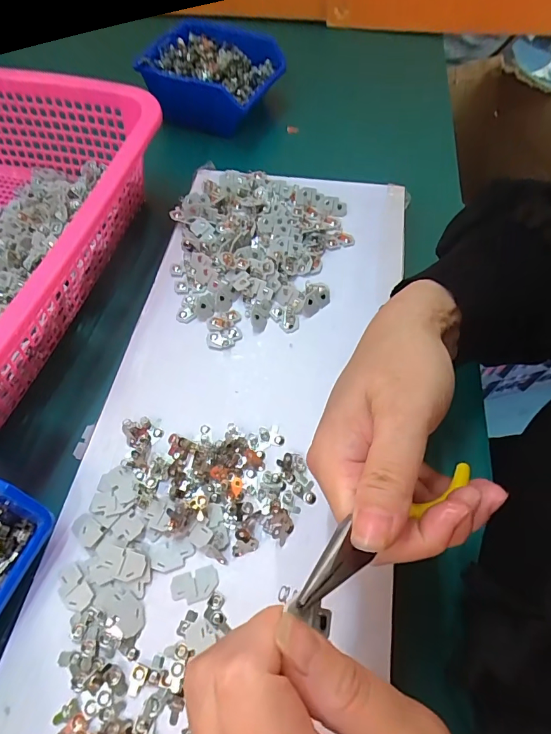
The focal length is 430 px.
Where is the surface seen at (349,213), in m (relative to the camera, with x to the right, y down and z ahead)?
(0.068, -0.142, 0.395)

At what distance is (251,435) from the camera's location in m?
0.290

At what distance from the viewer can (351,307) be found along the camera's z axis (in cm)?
34.5

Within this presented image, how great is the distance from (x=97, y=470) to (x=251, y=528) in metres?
0.109

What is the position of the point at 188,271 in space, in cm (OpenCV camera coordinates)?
(-7.4, -8.1, 36.2)

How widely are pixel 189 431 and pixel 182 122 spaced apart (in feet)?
1.307

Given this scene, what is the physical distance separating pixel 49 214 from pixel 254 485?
0.300 metres

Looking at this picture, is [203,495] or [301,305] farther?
[301,305]

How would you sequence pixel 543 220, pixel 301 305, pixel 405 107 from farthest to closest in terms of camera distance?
pixel 405 107, pixel 301 305, pixel 543 220

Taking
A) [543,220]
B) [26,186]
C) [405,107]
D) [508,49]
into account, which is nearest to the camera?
[543,220]

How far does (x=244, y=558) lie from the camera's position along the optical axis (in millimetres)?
252

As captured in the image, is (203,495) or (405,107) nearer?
(203,495)

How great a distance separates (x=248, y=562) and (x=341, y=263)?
0.247 m

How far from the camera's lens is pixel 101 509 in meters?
0.264

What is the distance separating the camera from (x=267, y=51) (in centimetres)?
47.4

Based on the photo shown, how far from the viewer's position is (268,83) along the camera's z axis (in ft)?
1.647

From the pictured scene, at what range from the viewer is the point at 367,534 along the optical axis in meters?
0.152

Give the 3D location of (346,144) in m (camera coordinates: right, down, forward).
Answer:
(0.124, -0.390, 0.747)

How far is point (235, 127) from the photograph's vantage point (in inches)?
18.98

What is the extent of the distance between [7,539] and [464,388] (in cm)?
30.2

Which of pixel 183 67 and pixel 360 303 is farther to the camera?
pixel 183 67

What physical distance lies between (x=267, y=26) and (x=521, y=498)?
72.3cm

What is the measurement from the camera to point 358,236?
38.2 centimetres
